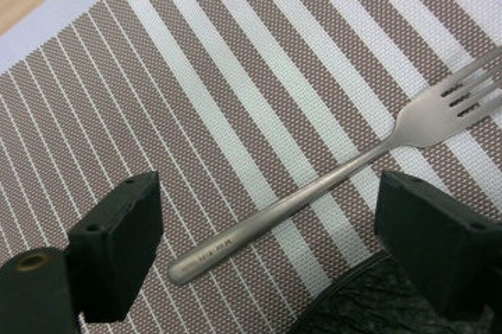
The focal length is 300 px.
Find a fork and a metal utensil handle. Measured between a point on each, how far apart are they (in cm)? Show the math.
Fork: pixel (448, 107), depth ≈ 14.2 cm
Metal utensil handle: pixel (209, 253), depth ≈ 15.2 cm
Gap in the image plane ≈ 13.4 cm
Depth gap = 15.2 - 14.2 = 1.0 cm
Total distance = sqrt(gap in the image plane^2 + depth gap^2) = sqrt(13.4^2 + 1.0^2) = 13.4 cm
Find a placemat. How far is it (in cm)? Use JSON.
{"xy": [229, 93], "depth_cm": 16.4}
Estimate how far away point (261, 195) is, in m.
0.15
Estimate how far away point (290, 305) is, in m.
0.14
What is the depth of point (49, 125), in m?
0.18
